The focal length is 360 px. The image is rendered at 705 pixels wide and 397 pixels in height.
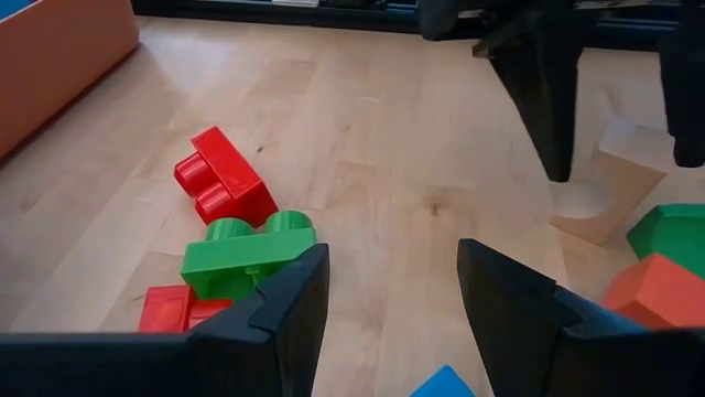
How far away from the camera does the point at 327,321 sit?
17.8 centimetres

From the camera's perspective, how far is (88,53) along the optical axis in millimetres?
297

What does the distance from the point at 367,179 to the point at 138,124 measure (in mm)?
191

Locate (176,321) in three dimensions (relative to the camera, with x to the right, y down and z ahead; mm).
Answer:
(-75, 50, 148)

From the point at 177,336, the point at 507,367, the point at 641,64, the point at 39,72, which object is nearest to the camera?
the point at 177,336

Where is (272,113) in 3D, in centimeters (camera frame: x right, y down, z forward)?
(-6.6, -7.1, 28.5)

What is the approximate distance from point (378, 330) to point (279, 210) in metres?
0.096

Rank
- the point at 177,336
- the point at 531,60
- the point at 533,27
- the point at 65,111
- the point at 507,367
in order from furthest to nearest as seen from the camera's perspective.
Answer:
the point at 65,111 > the point at 531,60 > the point at 533,27 > the point at 507,367 > the point at 177,336

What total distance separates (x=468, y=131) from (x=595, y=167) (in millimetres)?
101

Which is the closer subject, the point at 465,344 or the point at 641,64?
the point at 465,344

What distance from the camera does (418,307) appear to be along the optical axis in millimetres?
181

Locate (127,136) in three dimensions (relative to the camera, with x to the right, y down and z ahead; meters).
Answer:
(-0.175, -0.051, 0.272)

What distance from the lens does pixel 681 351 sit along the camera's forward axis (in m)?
0.038

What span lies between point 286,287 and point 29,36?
0.996 feet

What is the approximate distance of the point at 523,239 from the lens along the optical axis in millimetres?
205

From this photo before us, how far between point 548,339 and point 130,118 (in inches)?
12.70

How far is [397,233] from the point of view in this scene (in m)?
0.210

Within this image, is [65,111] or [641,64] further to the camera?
[641,64]

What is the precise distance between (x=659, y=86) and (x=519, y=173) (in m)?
0.177

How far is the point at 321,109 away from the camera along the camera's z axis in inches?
11.28

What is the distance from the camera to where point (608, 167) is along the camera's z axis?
173 millimetres

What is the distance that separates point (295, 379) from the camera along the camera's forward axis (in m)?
0.072

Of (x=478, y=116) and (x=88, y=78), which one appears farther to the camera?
(x=88, y=78)
